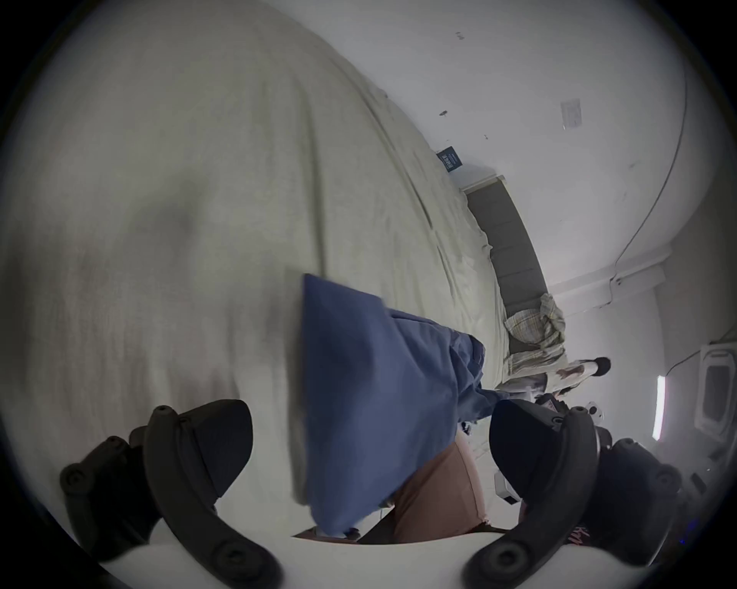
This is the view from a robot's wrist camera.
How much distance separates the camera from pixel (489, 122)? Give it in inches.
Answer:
32.0 inches
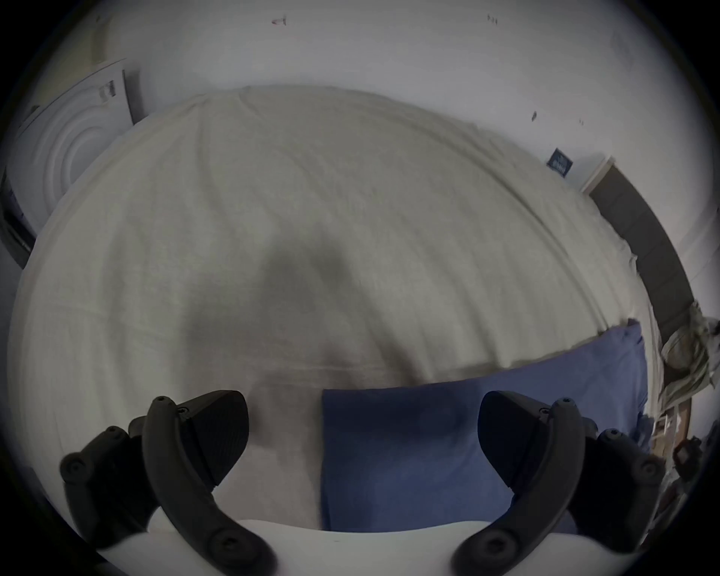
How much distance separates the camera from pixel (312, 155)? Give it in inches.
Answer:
7.3 inches
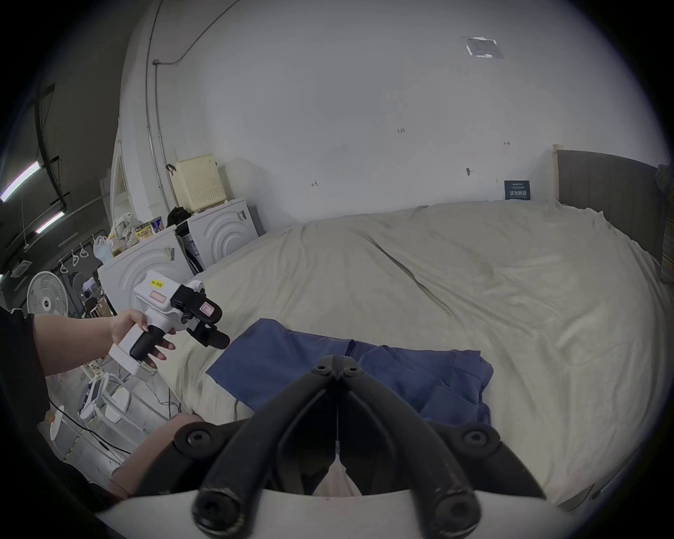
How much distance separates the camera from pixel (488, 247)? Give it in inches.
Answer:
17.0 inches
